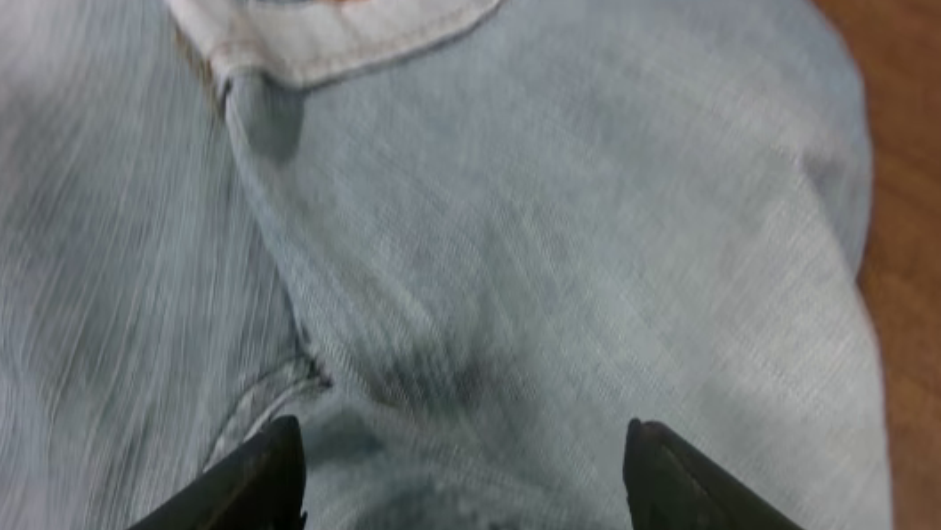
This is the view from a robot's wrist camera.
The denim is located 7.9 centimetres from the end effector's fingertips.
